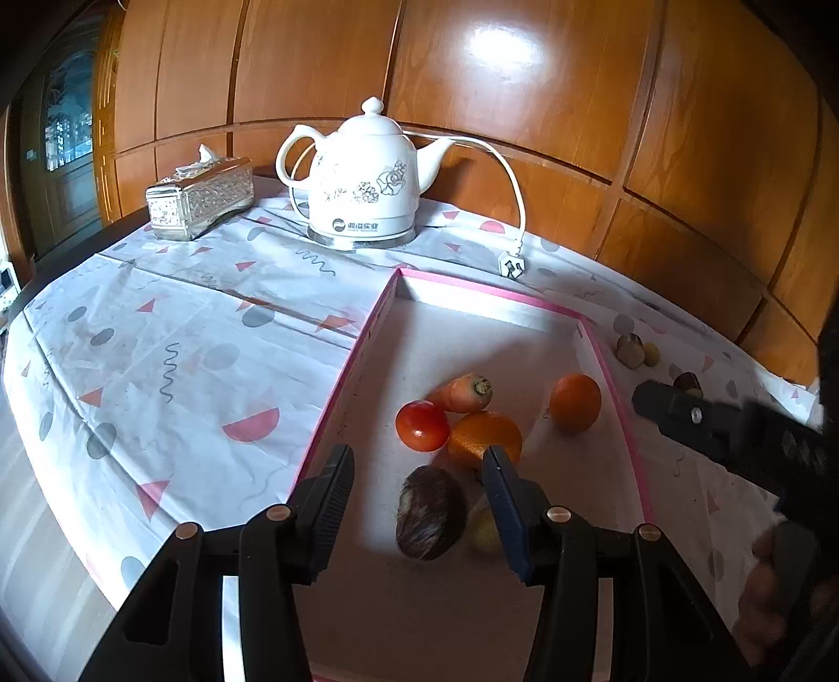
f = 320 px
(1) If the image were flipped only top to bottom, which side of the red tomato near (422, 425) would the loose round orange near (574, 402) be on, right or left?
Solution: right
(2) To stop the red tomato near (422, 425) from being pushed sideways into the loose round orange near (574, 402), which side of the red tomato near (422, 425) should a stopper go on, left or right, as the camera sees it?
Solution: right
